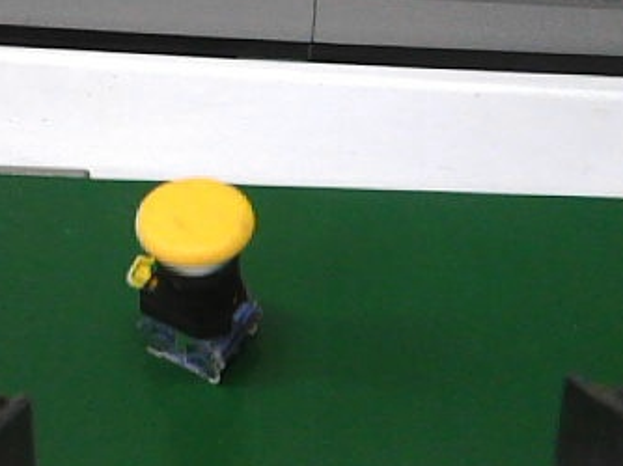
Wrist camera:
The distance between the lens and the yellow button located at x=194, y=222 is 29.0 centimeters.
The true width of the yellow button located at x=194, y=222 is 3.7 centimeters.
